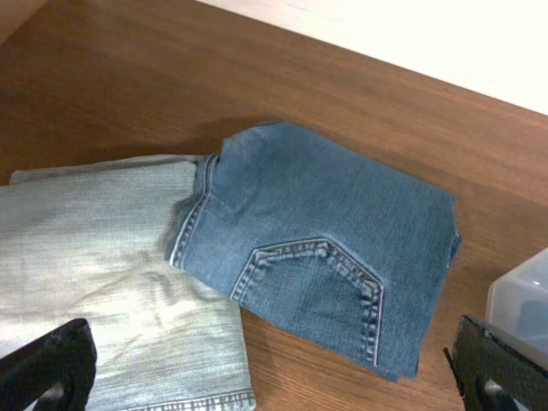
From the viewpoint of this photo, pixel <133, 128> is 44.6 cm away.
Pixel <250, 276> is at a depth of 32.4 cm.
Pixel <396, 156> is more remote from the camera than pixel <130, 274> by 12.2 cm.
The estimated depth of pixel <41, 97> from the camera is 45.8 cm.
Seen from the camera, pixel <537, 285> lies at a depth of 30.4 cm.
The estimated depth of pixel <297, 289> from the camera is 32.4 cm.
